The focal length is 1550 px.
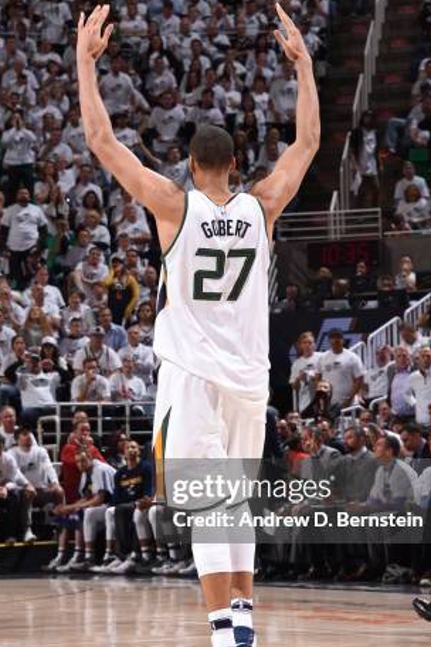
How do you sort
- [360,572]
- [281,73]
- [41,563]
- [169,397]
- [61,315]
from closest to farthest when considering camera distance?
[169,397], [360,572], [41,563], [61,315], [281,73]

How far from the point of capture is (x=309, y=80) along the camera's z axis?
22.4 ft

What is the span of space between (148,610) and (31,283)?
31.6 ft

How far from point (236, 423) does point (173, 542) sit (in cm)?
890

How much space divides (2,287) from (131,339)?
1826 millimetres

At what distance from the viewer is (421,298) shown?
1747 centimetres

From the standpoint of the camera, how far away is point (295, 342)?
17542 mm

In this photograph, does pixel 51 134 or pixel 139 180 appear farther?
pixel 51 134

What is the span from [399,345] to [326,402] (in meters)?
1.27

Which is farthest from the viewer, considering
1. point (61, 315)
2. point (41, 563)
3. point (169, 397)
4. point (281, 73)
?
point (281, 73)

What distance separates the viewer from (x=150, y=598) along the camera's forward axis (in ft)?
39.7

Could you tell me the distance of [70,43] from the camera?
24406 millimetres

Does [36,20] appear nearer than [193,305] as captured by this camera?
No

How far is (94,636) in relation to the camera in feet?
29.7

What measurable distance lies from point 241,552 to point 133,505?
923 centimetres

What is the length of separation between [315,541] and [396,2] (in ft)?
45.3

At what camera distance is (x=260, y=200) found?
6566 millimetres

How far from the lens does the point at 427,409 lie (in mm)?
14945

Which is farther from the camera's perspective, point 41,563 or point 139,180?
point 41,563

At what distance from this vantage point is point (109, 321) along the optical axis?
1846 cm

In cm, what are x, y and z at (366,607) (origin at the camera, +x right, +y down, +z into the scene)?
(108, 203, 1100)

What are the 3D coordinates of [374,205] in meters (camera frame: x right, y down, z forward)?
(2.22, -1.65, 21.61)

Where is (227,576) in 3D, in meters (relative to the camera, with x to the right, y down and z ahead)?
(0.05, 1.00, 6.11)
